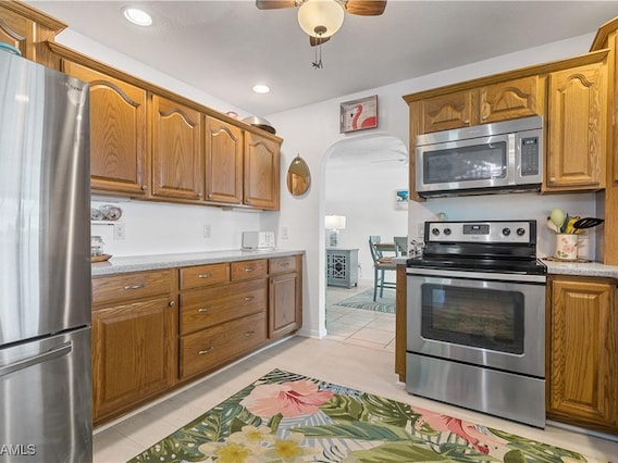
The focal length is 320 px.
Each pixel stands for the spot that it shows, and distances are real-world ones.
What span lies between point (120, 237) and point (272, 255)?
1.26 meters

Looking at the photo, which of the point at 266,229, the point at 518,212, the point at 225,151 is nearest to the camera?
the point at 518,212

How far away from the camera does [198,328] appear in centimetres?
229

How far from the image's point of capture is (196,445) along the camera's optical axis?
5.54ft

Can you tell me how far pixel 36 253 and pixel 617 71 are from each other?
3.17 metres

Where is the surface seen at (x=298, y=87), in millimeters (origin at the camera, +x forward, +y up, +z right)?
(3037, 1380, -99)

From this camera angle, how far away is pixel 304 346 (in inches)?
125

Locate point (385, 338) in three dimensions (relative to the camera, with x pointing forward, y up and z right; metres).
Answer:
(3.37, -1.14, 0.82)

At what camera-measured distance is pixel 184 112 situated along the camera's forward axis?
253cm

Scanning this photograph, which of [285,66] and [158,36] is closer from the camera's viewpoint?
[158,36]

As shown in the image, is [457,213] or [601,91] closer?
[601,91]

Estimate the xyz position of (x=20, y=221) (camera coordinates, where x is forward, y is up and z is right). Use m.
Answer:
(1.15, 0.04, -1.05)

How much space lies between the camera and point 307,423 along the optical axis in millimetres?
1898

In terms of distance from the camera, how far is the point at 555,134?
2.09 metres

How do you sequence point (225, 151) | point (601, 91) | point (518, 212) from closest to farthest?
point (601, 91), point (518, 212), point (225, 151)

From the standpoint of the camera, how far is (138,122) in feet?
7.24

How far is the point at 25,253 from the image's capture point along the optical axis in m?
1.17

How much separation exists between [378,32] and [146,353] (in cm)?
261

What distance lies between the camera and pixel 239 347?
2.63m

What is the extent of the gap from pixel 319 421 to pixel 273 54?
2.60m

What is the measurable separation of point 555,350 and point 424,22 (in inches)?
86.4

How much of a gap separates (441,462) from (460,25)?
2.63m

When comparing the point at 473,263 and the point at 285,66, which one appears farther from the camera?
the point at 285,66
